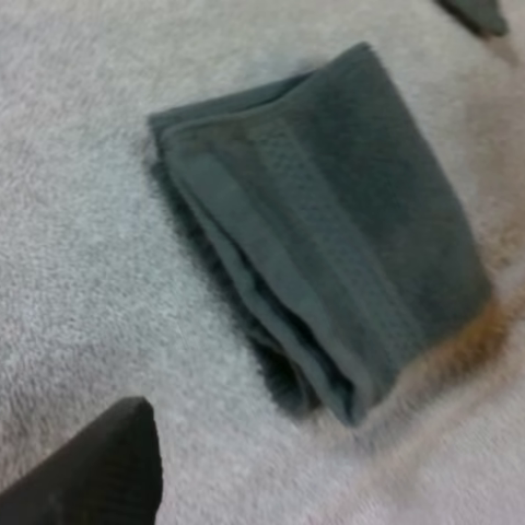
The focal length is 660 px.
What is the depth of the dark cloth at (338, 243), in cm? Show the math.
Physical span: about 15.3 cm
Endpoints: (260, 88), (401, 368)
Span in the image = sqrt((401 - 260)^2 + (368 - 88)^2) = 313 px
Distance from the camera = focal length * physical span / span in the image = 660 * 15.3 / 313 = 32.3 cm
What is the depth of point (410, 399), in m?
0.34
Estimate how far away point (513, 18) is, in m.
0.48
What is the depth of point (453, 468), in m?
0.34
